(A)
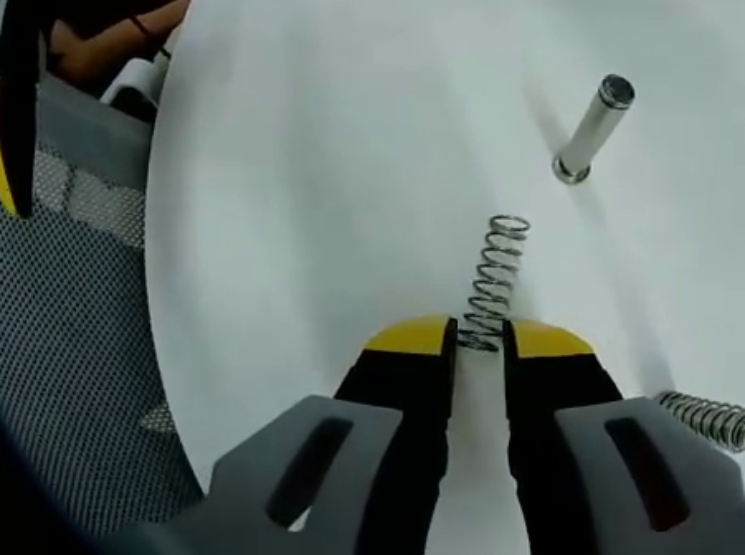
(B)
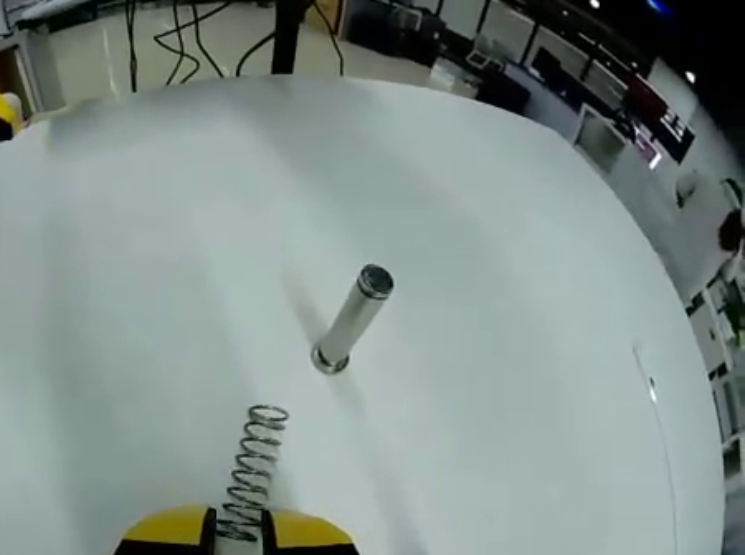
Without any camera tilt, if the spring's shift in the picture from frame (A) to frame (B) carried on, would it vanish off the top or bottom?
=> bottom
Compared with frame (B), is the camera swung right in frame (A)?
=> no
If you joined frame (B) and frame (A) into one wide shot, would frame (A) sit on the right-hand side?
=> no
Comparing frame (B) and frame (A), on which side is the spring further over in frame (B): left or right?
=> left
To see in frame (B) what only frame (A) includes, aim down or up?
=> down
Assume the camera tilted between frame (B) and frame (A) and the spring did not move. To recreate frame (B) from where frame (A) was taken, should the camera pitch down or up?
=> up
